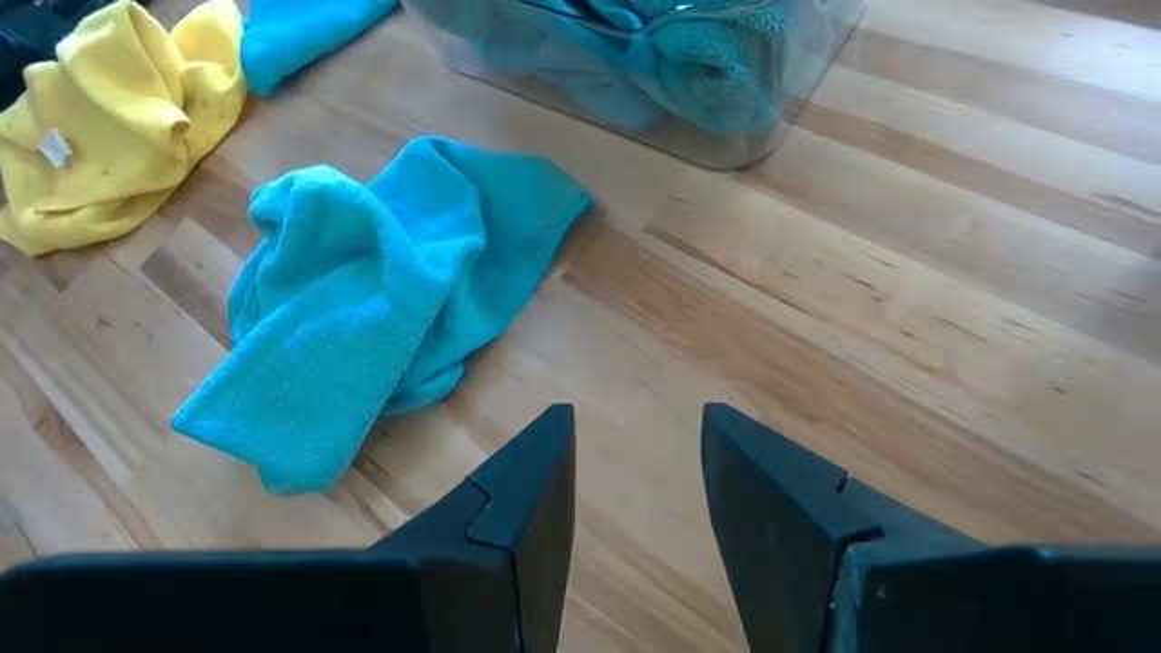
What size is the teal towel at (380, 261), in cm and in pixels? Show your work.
Physical span ≈ 18.6 cm
Endpoints: (250, 461), (458, 144)
Span in pixels = √((458 - 250)² + (461 - 144)²) = 379 px
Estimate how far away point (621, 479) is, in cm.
25.5
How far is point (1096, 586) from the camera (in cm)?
3.5
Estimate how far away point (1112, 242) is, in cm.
24.6
